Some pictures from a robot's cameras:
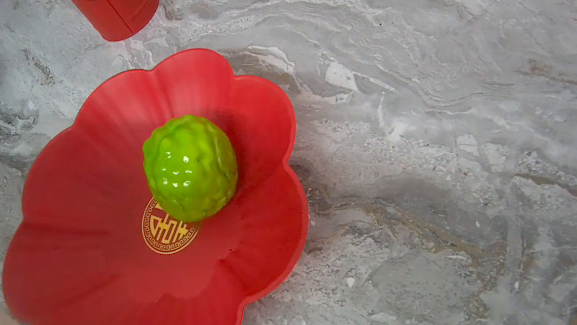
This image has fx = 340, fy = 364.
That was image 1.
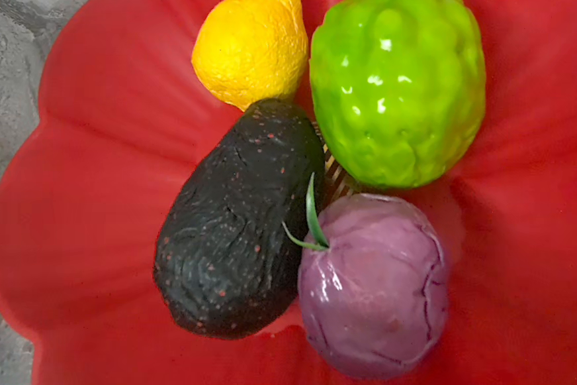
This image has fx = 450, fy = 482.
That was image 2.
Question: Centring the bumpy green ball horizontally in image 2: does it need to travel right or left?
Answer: left

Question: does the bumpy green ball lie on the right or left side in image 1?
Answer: left

